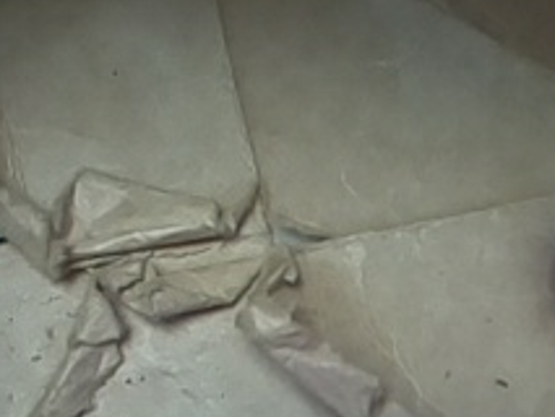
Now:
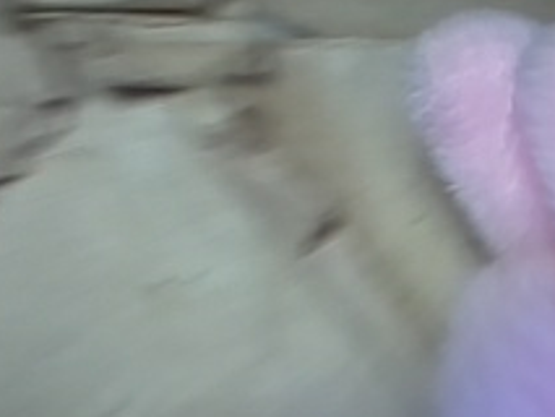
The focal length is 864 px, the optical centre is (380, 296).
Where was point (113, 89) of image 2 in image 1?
[165, 317]
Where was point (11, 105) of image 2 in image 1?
[74, 346]
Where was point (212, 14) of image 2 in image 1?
[234, 236]
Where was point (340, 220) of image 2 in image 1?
[386, 390]
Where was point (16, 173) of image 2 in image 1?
[90, 406]
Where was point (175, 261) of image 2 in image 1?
out of view
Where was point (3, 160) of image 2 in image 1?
[76, 397]
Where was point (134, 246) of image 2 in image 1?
out of view
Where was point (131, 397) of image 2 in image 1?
out of view
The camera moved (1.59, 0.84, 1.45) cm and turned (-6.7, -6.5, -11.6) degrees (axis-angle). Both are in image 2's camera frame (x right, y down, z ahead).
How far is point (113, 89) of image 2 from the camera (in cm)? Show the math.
Match in image 1: (165, 317)
Lens distortion: small
With the camera's turn undone = (165, 317) rotated by (6.7, 6.5, 11.6) degrees = (275, 184)
Disparity in x = 275 - 113 = 162 px
Pixels from centre = 275 - 380 = -105 px
Depth = (focal length * move right - pixels from centre * move ahead) / disparity = (864 * 1.59 - (-105) * 1.45) / 162 = (1373.76 - (-152.25)) / 162 = 1526.01 / 162 = 9.4 cm
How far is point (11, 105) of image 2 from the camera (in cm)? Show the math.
Match in image 1: (74, 346)
Lens distortion: too large to triangulate
Depth: about 9.3 cm
